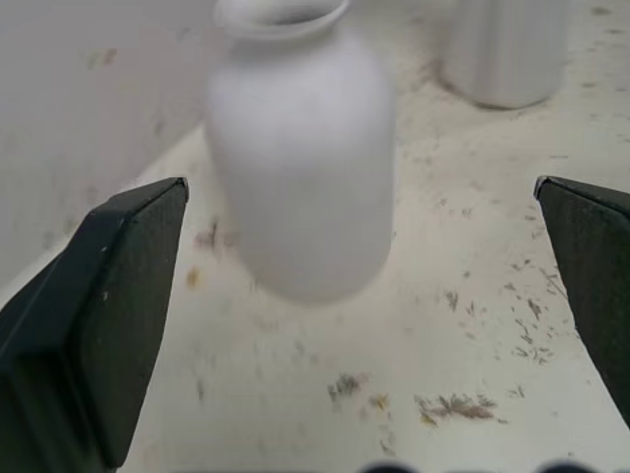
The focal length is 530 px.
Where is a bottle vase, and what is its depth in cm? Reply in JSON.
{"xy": [298, 143], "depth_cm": 17.6}
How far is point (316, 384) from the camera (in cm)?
21.2
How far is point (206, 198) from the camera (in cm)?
29.1
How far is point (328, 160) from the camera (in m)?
0.181
